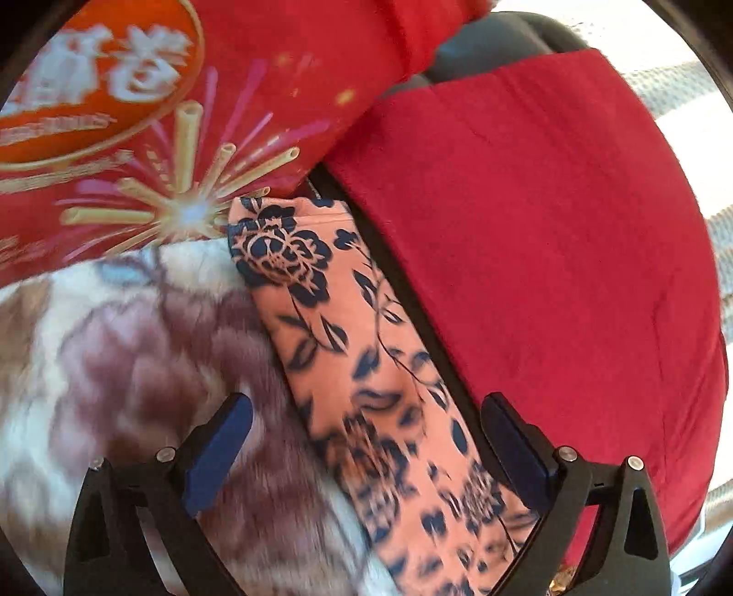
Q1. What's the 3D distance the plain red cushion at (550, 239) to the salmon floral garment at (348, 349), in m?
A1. 0.235 m

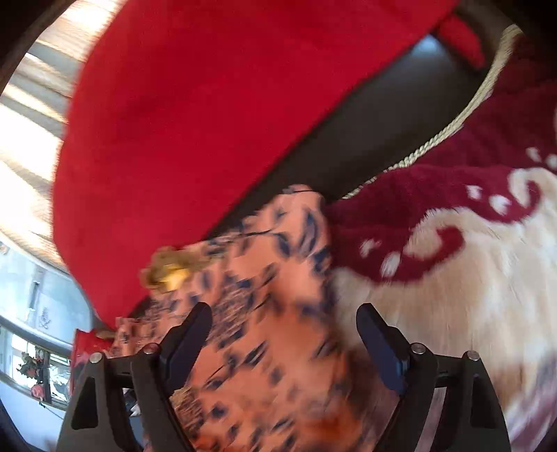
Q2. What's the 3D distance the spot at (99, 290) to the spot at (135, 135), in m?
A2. 0.557 m

